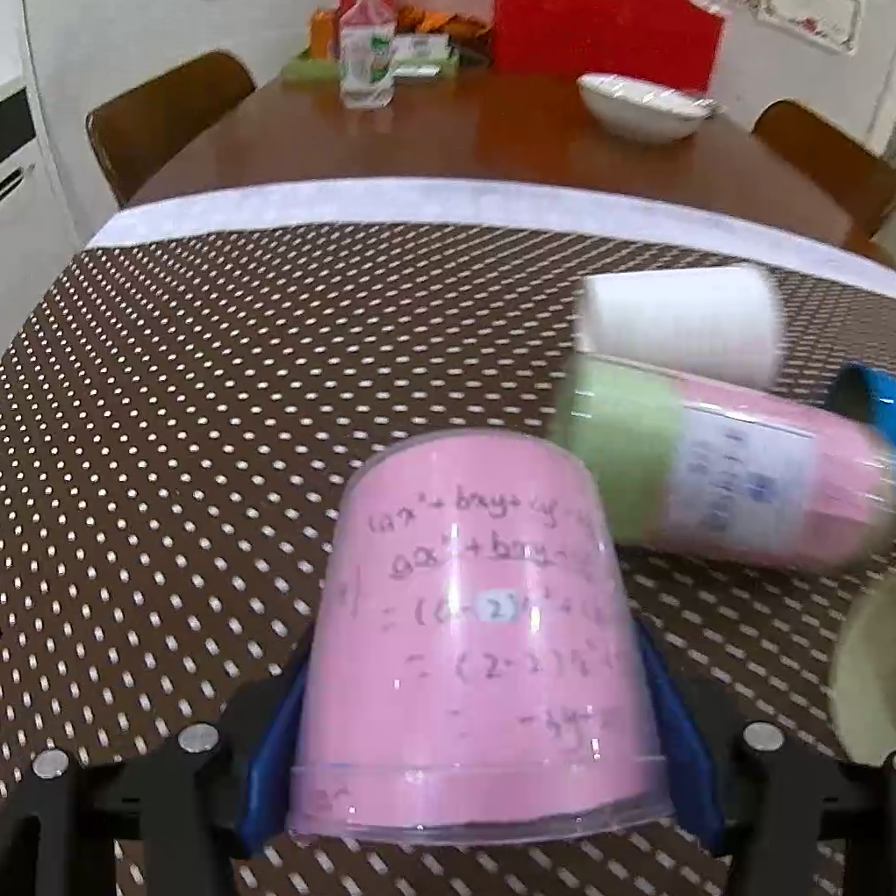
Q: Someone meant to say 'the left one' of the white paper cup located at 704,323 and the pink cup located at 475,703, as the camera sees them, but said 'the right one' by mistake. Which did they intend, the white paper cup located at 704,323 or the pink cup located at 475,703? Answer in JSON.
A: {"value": "the pink cup"}
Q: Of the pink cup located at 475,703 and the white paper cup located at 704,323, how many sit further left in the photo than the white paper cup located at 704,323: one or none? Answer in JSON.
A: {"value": "one"}
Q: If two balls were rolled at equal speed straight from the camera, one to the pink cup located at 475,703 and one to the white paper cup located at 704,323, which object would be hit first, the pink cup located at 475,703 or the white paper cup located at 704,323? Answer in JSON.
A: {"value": "the pink cup"}
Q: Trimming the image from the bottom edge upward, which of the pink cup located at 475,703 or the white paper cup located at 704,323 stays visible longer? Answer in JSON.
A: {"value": "the white paper cup"}
